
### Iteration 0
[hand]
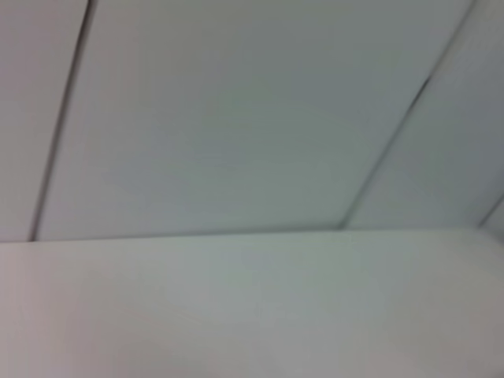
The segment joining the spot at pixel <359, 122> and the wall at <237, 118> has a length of 0.16 m.
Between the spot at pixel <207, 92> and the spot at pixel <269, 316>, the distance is 0.19 m.
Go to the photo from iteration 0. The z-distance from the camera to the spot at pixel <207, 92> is 0.37 m.

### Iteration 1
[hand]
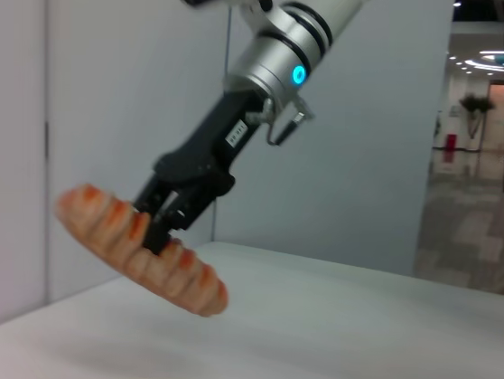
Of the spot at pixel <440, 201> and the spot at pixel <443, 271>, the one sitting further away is the spot at pixel <440, 201>.
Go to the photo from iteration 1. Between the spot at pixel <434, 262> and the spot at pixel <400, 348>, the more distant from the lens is the spot at pixel <434, 262>.

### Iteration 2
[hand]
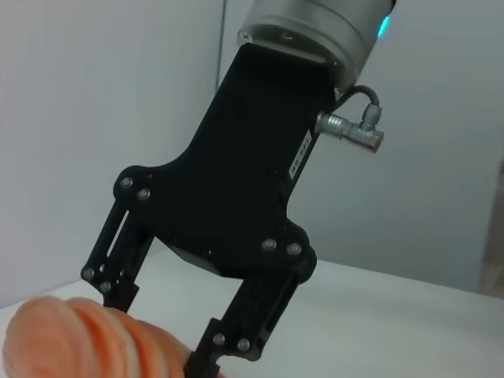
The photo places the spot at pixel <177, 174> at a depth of 0.26 m.
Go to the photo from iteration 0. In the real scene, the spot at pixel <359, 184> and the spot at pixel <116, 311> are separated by 0.33 m, point to point.
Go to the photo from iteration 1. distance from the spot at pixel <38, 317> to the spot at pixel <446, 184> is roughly 3.66 m
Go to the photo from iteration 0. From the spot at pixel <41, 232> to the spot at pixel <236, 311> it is 0.16 m.
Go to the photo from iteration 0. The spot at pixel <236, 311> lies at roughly 0.39 m from the camera.
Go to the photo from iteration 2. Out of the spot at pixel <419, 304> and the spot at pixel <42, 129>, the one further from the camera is the spot at pixel <419, 304>.
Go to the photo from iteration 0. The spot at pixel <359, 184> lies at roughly 0.57 m from the camera.
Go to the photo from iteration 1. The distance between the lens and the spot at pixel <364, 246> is 0.97 m.
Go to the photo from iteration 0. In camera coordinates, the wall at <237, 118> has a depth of 0.40 m.
